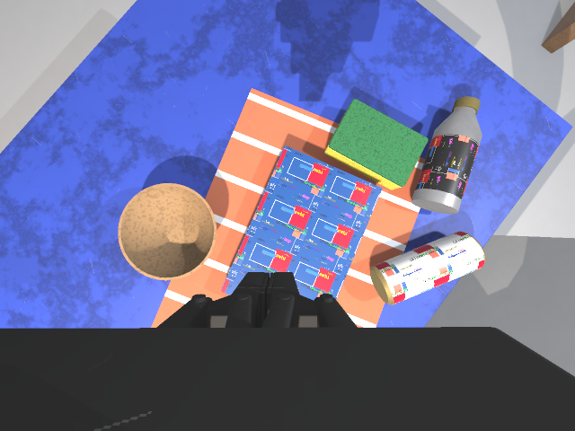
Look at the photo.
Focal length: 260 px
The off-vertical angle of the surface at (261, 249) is 90°.
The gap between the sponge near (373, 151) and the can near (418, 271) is 8 cm.
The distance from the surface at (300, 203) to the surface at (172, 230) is 18 cm.
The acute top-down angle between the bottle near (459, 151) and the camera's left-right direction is 71°.
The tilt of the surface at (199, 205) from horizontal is 59°.
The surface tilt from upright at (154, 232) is 39°.
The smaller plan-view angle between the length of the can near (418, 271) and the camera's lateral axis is 21°.
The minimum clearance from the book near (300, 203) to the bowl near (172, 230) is 3 cm.
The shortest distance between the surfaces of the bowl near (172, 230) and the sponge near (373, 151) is 17 cm.
